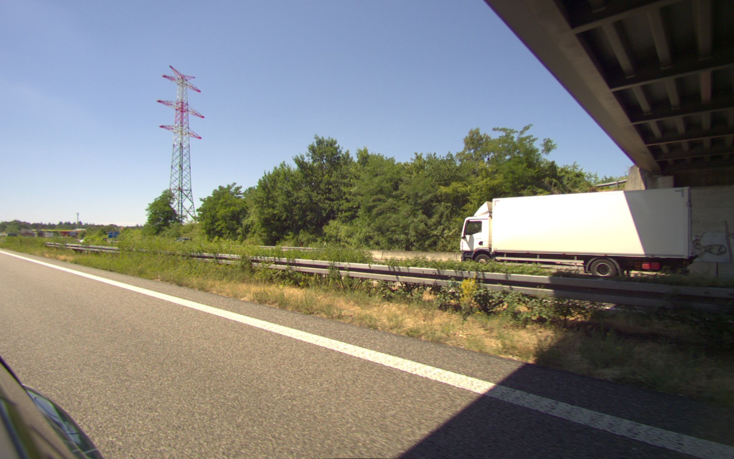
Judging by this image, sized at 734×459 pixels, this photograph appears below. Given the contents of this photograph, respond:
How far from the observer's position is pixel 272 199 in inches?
2110

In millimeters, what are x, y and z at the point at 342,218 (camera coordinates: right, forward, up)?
(-2152, 43026, 1060)

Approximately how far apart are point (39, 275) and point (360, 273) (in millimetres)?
13376

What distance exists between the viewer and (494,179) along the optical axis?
32.3 m

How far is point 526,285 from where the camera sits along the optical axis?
5.92m

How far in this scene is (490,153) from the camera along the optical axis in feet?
116

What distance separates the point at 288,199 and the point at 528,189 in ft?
89.1

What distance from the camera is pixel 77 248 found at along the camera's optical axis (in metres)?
25.9

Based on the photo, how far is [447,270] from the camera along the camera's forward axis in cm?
681

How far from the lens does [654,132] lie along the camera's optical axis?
1604 cm

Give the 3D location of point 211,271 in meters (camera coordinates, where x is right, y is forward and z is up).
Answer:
(-4.73, 12.07, -1.32)

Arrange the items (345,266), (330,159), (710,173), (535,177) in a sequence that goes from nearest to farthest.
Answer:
(345,266), (710,173), (535,177), (330,159)

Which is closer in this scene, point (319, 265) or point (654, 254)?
point (319, 265)

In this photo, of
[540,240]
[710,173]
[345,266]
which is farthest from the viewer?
[710,173]

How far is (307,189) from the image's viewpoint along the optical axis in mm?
44349

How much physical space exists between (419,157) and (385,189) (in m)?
5.28

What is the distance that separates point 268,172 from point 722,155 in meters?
44.5

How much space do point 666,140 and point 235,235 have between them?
173ft

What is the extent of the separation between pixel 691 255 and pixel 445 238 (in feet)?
61.8

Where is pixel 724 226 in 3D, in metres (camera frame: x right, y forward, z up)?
(12.41, 13.03, 0.06)

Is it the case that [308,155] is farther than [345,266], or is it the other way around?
[308,155]

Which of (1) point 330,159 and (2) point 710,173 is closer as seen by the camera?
(2) point 710,173

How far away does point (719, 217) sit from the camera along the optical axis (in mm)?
13122
